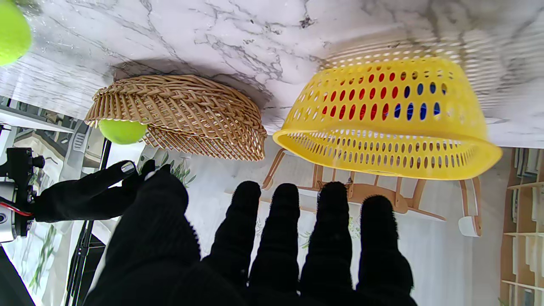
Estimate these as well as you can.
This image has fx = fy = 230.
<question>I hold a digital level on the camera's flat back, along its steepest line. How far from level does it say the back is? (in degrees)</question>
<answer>80°</answer>
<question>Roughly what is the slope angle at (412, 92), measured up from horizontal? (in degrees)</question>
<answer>71°</answer>
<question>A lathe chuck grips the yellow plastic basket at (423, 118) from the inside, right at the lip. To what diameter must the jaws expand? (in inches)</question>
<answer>6.5 inches</answer>
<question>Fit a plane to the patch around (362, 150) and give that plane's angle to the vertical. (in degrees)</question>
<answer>14°</answer>
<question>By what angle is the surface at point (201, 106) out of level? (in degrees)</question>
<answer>81°</answer>
